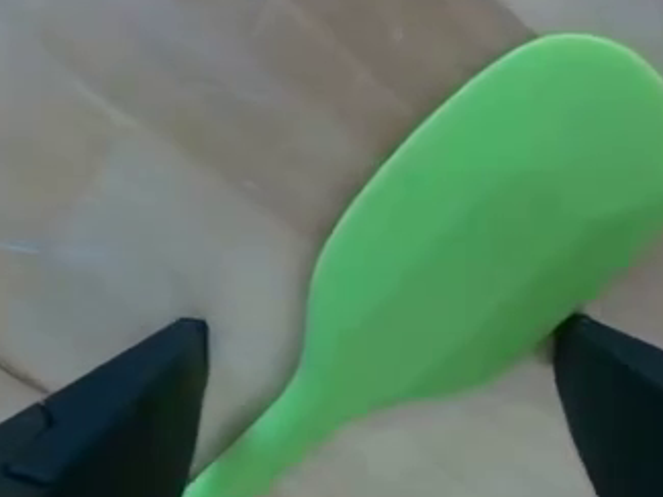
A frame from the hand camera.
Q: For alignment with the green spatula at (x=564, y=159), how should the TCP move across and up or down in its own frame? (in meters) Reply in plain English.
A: Move 0.017 metres to the right and 0.037 metres up.
